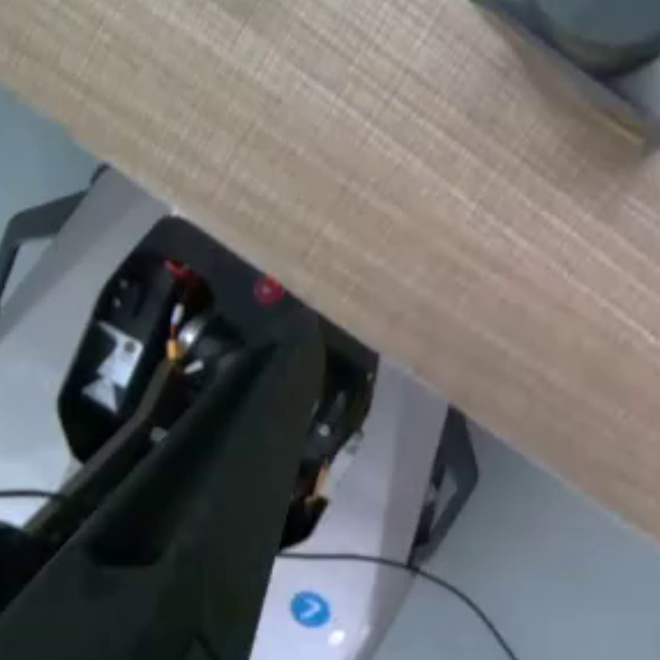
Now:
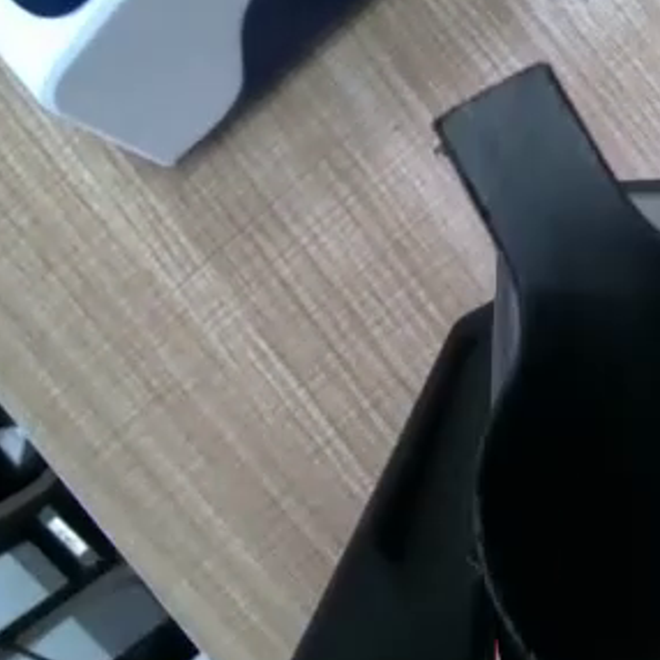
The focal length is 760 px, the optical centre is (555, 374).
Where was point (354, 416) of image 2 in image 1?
[381, 106]
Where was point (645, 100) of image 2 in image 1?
out of view
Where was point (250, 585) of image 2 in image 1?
[348, 252]
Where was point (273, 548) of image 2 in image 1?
[356, 221]
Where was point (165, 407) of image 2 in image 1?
[250, 144]
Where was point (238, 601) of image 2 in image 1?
[344, 267]
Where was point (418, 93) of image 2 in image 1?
out of view
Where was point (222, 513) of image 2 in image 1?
[313, 207]
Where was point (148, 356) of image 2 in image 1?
[227, 110]
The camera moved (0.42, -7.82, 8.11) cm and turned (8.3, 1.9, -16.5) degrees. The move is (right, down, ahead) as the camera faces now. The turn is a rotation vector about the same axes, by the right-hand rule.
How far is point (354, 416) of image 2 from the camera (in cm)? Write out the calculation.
Same point in image 1: (381, 106)
Lens distortion: small
Corrected for the turn = (381, 106) rotated by (-8.3, -1.9, 16.5) degrees = (428, 182)
Disparity in y = 182 - 416 = -234 px
Pixels from centre = 182 - 374 = -192 px
Depth = (focal length * move down - pixels from centre * move ahead) / disparity = (760 * (-7.82) - (-192) * 8.11) / (-234) = (-5943.2 - (-1557.12)) / (-234) = -4386.08 / (-234) = 18.7 cm
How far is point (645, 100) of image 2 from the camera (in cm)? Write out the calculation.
Same point in image 1: out of view, so can't triangulate
Depth ~ 17.4 cm
